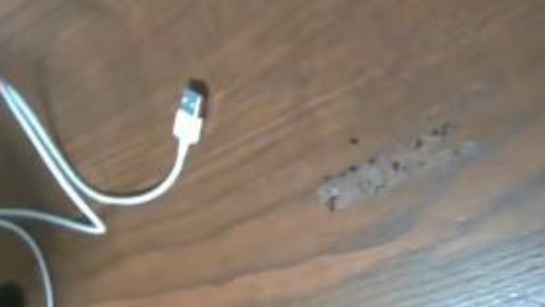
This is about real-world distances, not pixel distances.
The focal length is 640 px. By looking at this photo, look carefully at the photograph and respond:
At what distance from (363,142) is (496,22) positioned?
0.082 meters

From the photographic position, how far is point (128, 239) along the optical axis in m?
0.386

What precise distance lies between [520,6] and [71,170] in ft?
0.895

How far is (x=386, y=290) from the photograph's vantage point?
30.6 centimetres

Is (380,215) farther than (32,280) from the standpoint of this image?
No

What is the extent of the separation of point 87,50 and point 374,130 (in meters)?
0.178

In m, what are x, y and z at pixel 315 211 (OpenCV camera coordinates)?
(0.023, 0.029, 0.319)

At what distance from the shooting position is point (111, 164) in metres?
0.383

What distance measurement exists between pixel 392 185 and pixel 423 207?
0.71 inches

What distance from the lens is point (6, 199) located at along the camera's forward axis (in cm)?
43.3

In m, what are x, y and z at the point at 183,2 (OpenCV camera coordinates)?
(-0.044, -0.077, 0.340)

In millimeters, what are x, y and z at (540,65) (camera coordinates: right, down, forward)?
(111, -37, 255)

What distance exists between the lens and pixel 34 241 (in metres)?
0.427

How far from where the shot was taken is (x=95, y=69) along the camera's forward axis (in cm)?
37.7

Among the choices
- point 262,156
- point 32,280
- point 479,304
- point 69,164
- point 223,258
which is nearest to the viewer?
point 479,304

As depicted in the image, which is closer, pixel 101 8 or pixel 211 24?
pixel 211 24

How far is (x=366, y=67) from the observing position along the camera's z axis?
294 mm

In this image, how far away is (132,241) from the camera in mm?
384

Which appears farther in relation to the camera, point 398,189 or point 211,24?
point 211,24

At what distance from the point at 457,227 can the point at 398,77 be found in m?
0.073

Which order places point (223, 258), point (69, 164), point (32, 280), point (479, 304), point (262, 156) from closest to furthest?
point (479, 304)
point (262, 156)
point (223, 258)
point (69, 164)
point (32, 280)

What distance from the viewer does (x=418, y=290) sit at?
298 millimetres

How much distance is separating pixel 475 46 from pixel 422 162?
5.7cm
